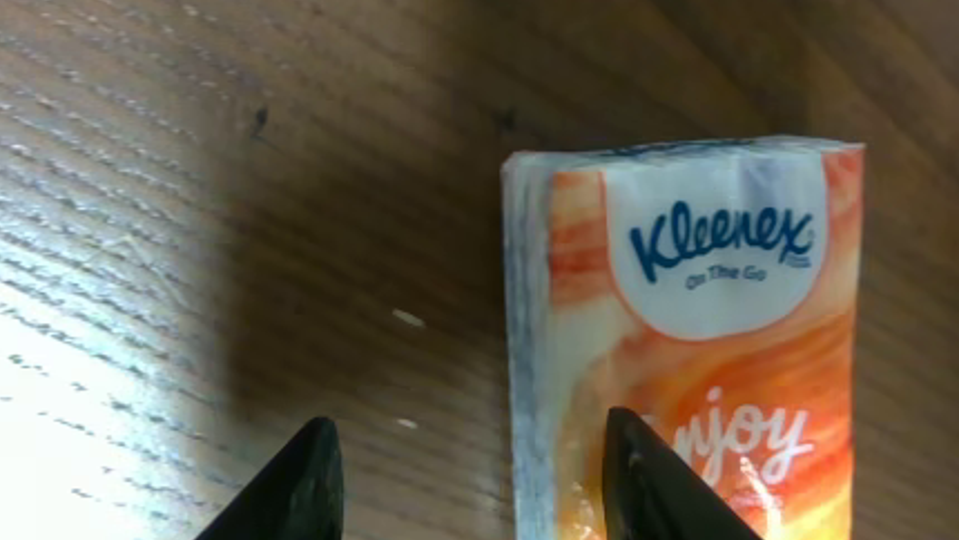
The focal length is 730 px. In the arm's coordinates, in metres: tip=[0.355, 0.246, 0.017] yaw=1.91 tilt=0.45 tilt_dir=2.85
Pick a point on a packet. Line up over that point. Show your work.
Packet: at (683, 242)
Going straight down, the gripper lands at: (415, 416)
Gap right in the image ≈ 0.031 m
Gap up in the image ≈ 0.030 m
Image right, in the arm's axes = (cos(yaw), sin(yaw)) = (cos(1.91), sin(1.91)) = (-0.333, 0.943)
Image up, in the arm's axes = (-sin(yaw), cos(yaw)) = (-0.943, -0.333)
Move = gap right · image right + gap up · image up = 0.031 · (-0.333, 0.943) + 0.030 · (-0.943, -0.333) = (-0.039, 0.019) m
New position = tip + move = (0.355, 0.246) + (-0.039, 0.019) = (0.316, 0.265) m
Length of the move = √((-0.039)² + 0.019²) = 0.043 m
Lined up before moving (within 0.02 m)? 0.043 ≥ 0.02, so no
